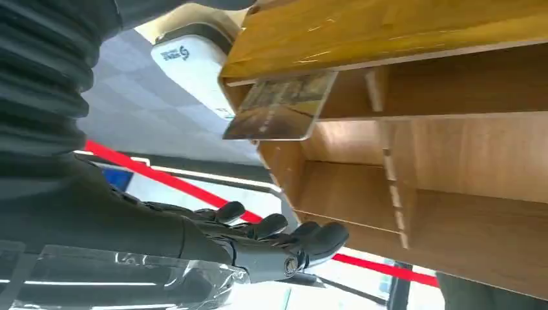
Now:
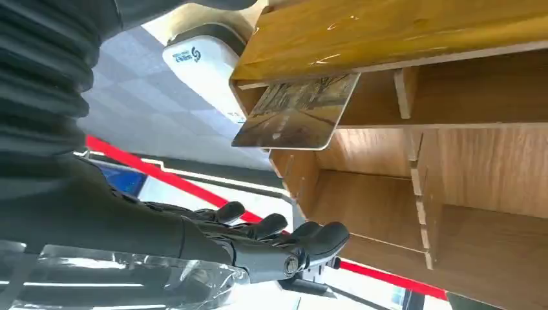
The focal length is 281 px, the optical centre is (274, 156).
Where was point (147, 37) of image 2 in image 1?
[132, 35]
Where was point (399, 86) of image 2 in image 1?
[370, 83]
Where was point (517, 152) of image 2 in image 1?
[478, 140]
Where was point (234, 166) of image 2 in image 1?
[222, 162]
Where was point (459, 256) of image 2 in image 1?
[431, 236]
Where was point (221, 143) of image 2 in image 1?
[208, 139]
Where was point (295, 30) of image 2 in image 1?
[278, 31]
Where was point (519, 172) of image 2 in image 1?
[480, 157]
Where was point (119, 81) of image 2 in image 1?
[101, 78]
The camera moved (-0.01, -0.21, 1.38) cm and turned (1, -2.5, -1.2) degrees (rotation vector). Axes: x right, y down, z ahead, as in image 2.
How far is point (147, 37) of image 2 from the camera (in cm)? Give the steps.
Same point in image 1: (132, 35)
Lens distortion: small
With the camera's turn undone = (132, 35) rotated by (-1, 2.5, 1.2) degrees = (150, 40)
Parallax in x = 150 - 147 = 3 px, too small to triangulate
Depth by eye: about 167.3 cm
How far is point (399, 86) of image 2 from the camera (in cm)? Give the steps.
Same point in image 1: (370, 83)
Lens distortion: small
With the camera's turn undone = (370, 83) rotated by (-1, 2.5, 1.2) degrees = (385, 89)
Parallax in x = 385 - 399 = -14 px
Pixels from centre = 385 - 274 = 111 px
Depth = (focal length * move right - pixels from centre * move ahead) / parallax = (281 * (-0.01) - 111 * 1.38) / (-14) = (-2.81 - 153.18) / (-14) = -155.99 / (-14) = 11.1 cm
